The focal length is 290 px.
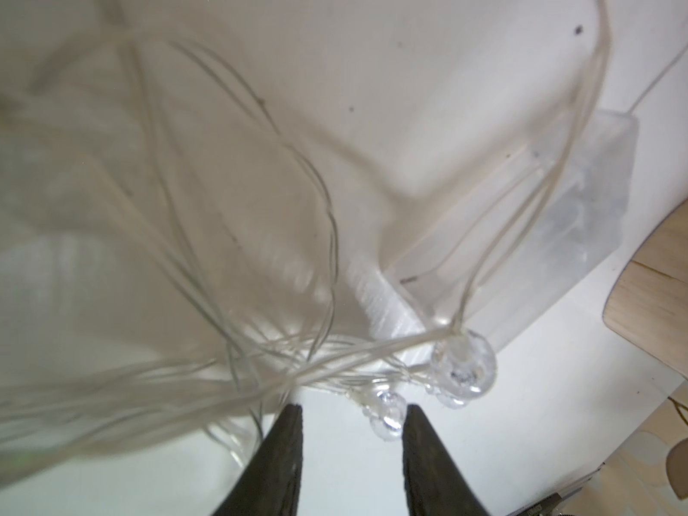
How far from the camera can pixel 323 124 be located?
6.1cm

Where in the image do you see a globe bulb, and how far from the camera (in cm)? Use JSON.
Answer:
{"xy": [384, 416], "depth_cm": 13.0}

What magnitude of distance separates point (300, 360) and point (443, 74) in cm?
8.4

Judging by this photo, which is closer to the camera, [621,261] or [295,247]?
[295,247]

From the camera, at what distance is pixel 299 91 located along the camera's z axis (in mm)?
57

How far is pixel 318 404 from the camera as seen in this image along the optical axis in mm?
107

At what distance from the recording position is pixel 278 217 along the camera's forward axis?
6.7 centimetres

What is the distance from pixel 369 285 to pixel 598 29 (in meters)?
0.09

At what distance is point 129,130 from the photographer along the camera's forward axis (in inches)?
1.97

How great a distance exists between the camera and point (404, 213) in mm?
80

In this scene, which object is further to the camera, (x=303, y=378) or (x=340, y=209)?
(x=303, y=378)

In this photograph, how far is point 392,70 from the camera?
61 mm

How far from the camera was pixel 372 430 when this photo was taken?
0.13 metres

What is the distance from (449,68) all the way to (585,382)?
285 millimetres

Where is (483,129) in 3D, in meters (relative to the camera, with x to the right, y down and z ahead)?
(0.038, -0.033, 0.077)

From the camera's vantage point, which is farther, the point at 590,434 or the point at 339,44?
the point at 590,434

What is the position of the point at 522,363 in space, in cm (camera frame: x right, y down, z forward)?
(10.3, 5.7, 16.3)
